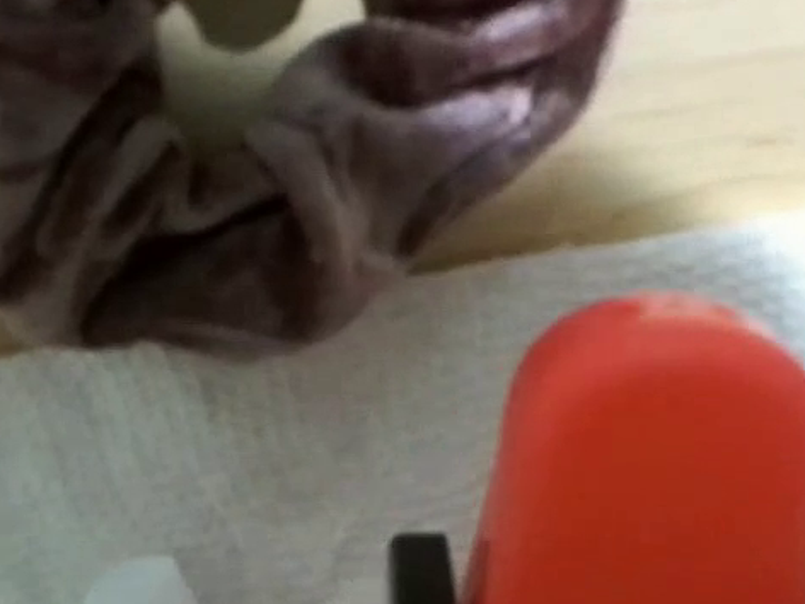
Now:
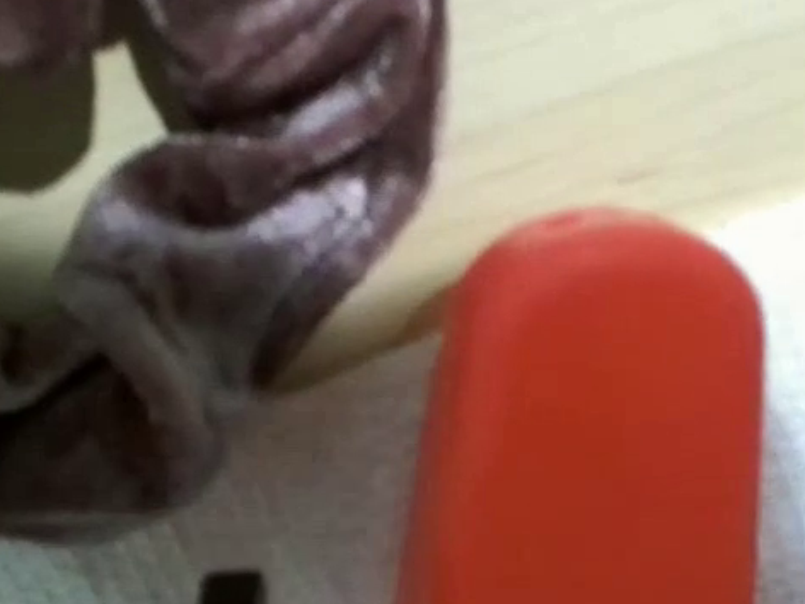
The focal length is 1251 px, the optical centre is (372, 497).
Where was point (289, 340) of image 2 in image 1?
[436, 218]
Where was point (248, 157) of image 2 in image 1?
[438, 48]
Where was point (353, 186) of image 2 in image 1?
[520, 96]
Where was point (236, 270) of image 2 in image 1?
[408, 145]
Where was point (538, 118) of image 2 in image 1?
[691, 72]
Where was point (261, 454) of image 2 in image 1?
[383, 325]
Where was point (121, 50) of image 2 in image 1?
out of view
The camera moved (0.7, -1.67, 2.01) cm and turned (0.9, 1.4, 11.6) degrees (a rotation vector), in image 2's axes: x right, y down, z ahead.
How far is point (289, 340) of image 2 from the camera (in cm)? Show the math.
In image 1: (436, 218)
Lens distortion: small
Without the rotation = (436, 218) rotated by (-0.9, -1.4, -11.6) degrees = (350, 234)
Parallax in y = 234 - 340 = -106 px
Pixels from centre = 234 - 497 = -263 px
Depth = (focal length * move down - pixels from centre * move ahead) / parallax = (1251 * (-1.67) - (-263) * 2.01) / (-106) = (-2089.17 - (-528.63)) / (-106) = -1560.54 / (-106) = 14.7 cm
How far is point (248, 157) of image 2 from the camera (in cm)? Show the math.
In image 1: (438, 48)
Lens distortion: small
Without the rotation = (438, 48) rotated by (-0.9, -1.4, -11.6) degrees = (318, 69)
Parallax in y = 69 - 157 = -88 px
Pixels from centre = 69 - 497 = -428 px
Depth = (focal length * move down - pixels from centre * move ahead) / parallax = (1251 * (-1.67) - (-428) * 2.01) / (-88) = (-2089.17 - (-860.28)) / (-88) = -1228.89 / (-88) = 14.0 cm
